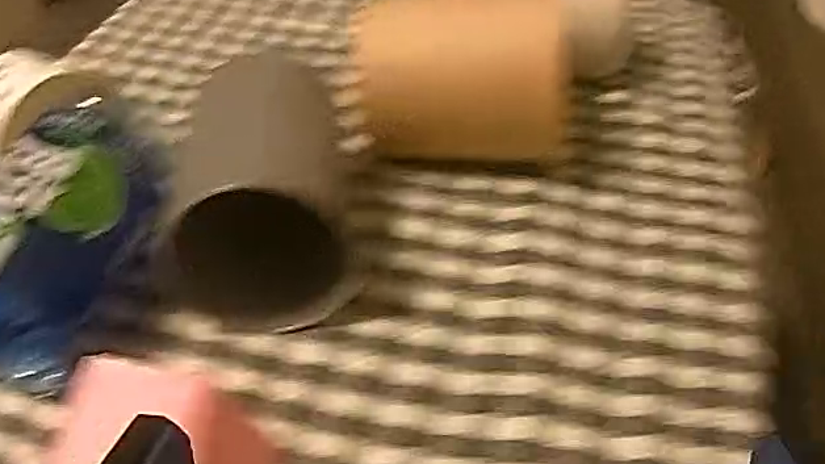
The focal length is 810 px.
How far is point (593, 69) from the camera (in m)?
0.422
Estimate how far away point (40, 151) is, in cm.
26.9
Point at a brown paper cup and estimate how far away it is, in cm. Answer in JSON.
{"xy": [463, 76], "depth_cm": 33.4}
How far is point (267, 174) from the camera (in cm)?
26.3
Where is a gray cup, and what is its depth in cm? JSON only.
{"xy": [251, 247], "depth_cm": 31.9}
